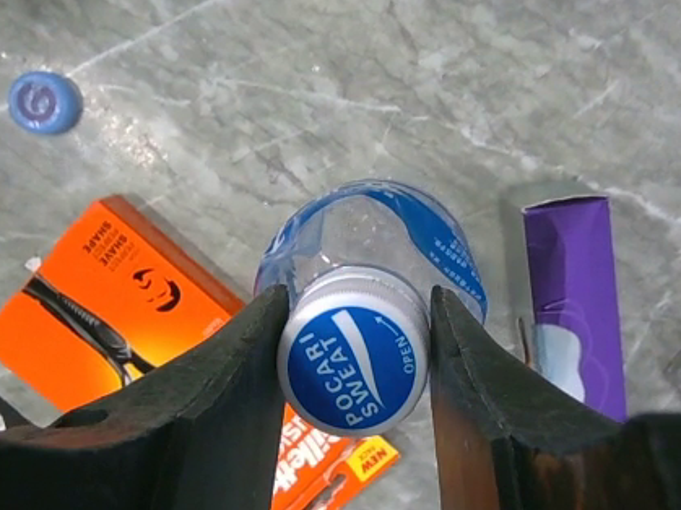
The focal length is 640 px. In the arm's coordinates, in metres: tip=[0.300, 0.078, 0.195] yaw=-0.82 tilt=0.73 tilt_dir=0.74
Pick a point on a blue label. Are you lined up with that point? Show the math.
Blue label: at (353, 361)
Going straight down, the gripper lands at: (358, 303)
Gap right in the picture ≈ -0.001 m
Gap up in the picture ≈ -0.005 m
Picture right, in the arm's axes = (cos(yaw), sin(yaw)) = (cos(-0.82), sin(-0.82)) = (0.682, -0.731)
Picture up, in the arm's axes = (-sin(yaw), cos(yaw)) = (0.731, 0.682)
Move = gap right × picture right + gap up × picture up = -0.001 × (0.682, -0.731) + (-0.005) × (0.731, 0.682) = (-0.004, -0.003) m
New position = tip + move = (0.300, 0.078) + (-0.004, -0.003) = (0.296, 0.075) m
Distance to move = √((-0.004)² + (-0.003)²) = 0.005 m
Lined up (within 0.02 m)? 0.005 < 0.02, so yes
